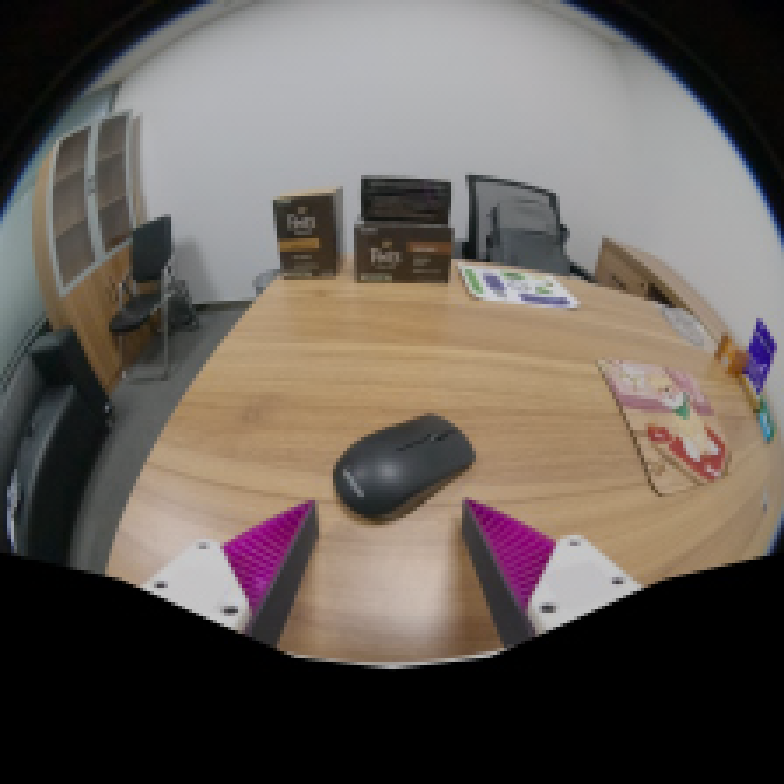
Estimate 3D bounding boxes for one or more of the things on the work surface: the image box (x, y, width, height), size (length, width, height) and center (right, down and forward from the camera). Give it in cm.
- black computer mouse: [332, 413, 144, 109], [9.8, 5.4, 3.2], [1.0, 5.4, 21.3] cm

